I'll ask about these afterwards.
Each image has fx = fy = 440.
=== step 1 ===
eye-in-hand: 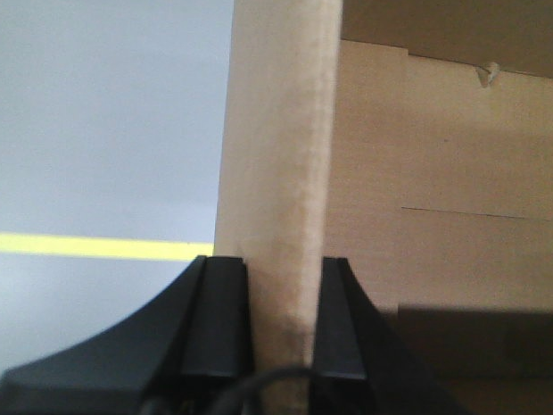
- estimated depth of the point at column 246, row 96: 5 inches
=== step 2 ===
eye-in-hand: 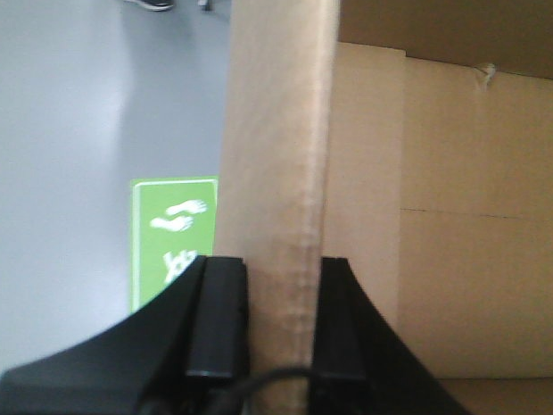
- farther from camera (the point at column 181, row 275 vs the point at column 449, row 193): The point at column 449, row 193
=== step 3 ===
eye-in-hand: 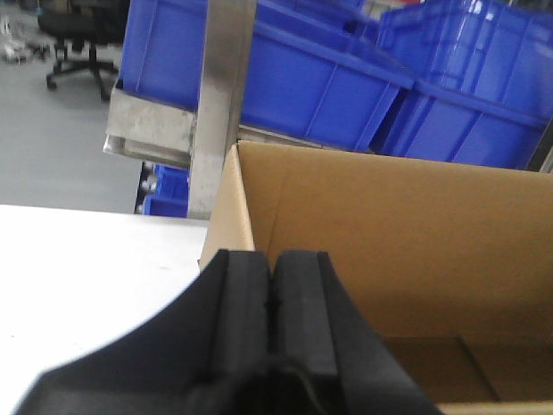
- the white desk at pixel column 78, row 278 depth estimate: 22 inches
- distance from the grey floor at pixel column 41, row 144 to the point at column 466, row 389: 98 inches
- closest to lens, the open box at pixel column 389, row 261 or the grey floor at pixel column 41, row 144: The open box
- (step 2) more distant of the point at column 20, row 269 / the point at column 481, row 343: The point at column 20, row 269
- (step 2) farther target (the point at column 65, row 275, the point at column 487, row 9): The point at column 65, row 275
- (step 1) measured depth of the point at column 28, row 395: 2 inches
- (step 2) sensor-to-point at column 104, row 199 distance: 49 inches
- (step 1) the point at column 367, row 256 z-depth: 13 inches
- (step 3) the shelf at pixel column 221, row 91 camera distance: 23 inches
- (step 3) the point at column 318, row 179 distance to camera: 17 inches
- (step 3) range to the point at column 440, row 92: 29 inches
